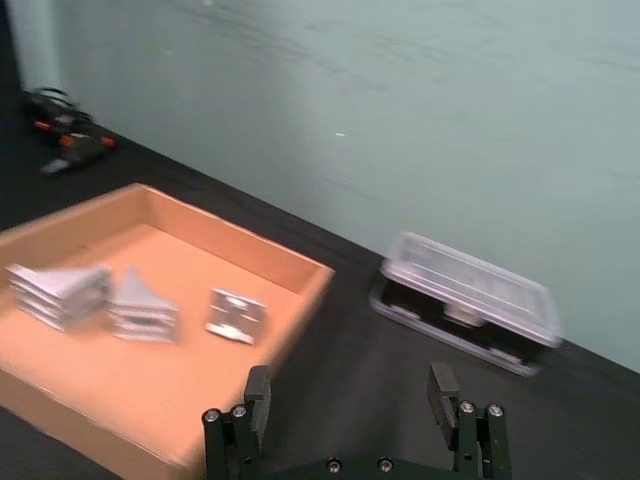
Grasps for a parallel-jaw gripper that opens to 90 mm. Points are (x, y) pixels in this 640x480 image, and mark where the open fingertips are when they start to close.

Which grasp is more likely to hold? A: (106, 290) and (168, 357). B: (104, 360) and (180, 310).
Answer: B

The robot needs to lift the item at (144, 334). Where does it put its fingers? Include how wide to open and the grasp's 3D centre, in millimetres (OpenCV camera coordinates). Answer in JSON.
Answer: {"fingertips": [[90, 340], [187, 322]], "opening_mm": 62, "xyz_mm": [-122, 62, 269]}

